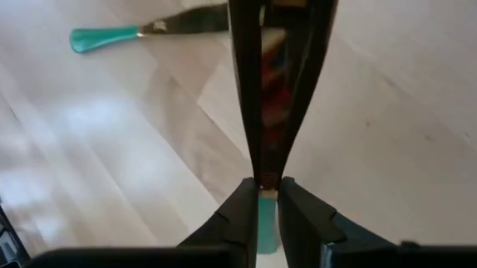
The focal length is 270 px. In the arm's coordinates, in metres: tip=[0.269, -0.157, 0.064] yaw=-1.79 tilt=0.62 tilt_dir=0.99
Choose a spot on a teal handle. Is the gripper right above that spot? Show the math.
Teal handle: at (87, 39)
Spot straight below the gripper: (318, 166)
Offset right in the picture ≈ -0.213 m
Offset up in the picture ≈ 0.098 m
Picture right, in the arm's axes = (cos(yaw), sin(yaw)) = (cos(-1.79), sin(-1.79)) = (-0.217, -0.976)
Picture up, in the arm's axes = (-sin(yaw), cos(yaw)) = (0.976, -0.217)
Move = offset right * picture right + offset up * picture up = -0.213 * (-0.217, -0.976) + 0.098 * (0.976, -0.217) = (0.142, 0.187) m
Target = tip + move = (0.269, -0.157) + (0.142, 0.187) = (0.411, 0.030) m
Length of the move = sqrt(0.142^2 + 0.187^2) = 0.235 m
Lined up (within 0.02 m)? 0.235 >= 0.02, so no
